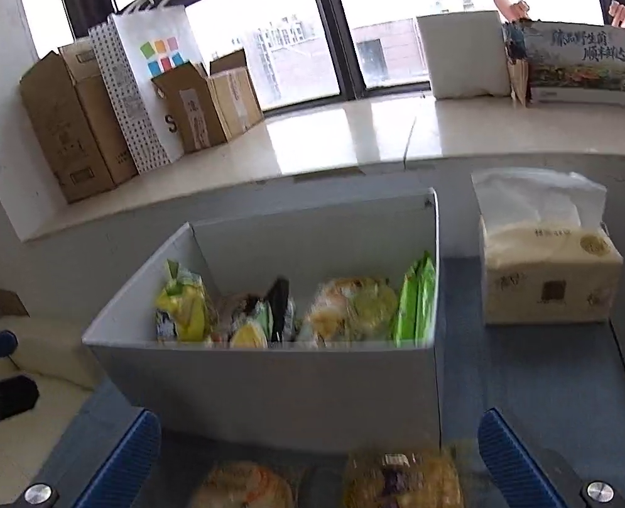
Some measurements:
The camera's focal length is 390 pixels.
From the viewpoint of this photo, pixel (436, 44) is 25 in away.
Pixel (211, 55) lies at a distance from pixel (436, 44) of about 25 in.
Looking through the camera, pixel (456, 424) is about 10 in away.
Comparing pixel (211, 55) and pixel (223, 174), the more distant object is pixel (211, 55).
